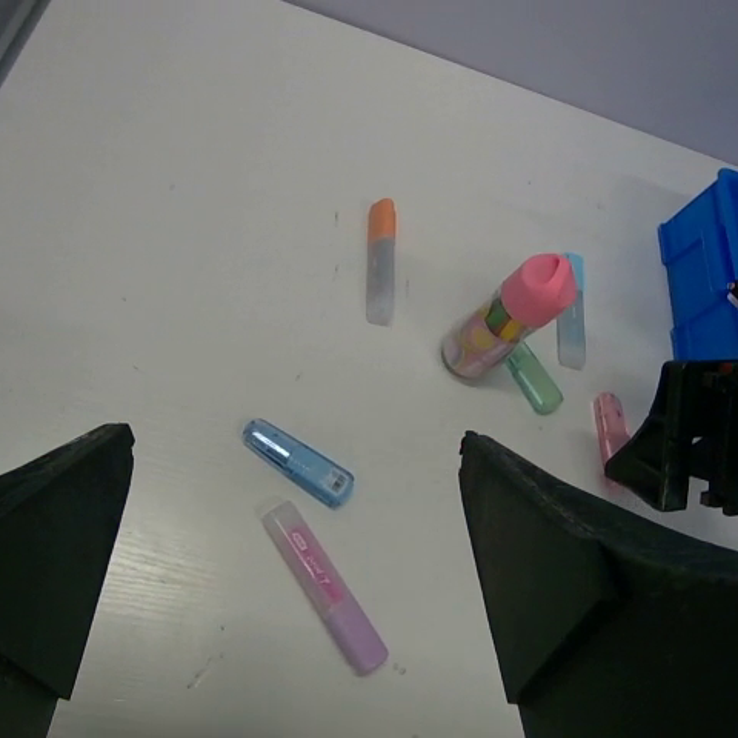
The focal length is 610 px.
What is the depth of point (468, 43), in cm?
64.6
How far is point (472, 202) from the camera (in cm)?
58.0
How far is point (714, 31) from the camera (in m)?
0.601
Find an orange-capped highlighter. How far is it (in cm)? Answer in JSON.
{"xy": [380, 262], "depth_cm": 50.4}
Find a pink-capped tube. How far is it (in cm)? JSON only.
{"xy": [509, 315], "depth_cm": 41.4}
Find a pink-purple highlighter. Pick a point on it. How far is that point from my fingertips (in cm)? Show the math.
Where the fingertips would meet: pixel (292, 442), depth ≈ 14.9 cm
Pink-purple highlighter: pixel (325, 588), depth ≈ 38.4 cm
Forward = object depth - fingertip depth = 38.4 - 14.9 = 23.5 cm
Right of the fingertips ≈ 1.1 cm
Down from the fingertips ≈ 11.9 cm
Total distance = √(forward² + right² + down²) = √(23.5² + 1.1² + 11.9²) = 26.4 cm
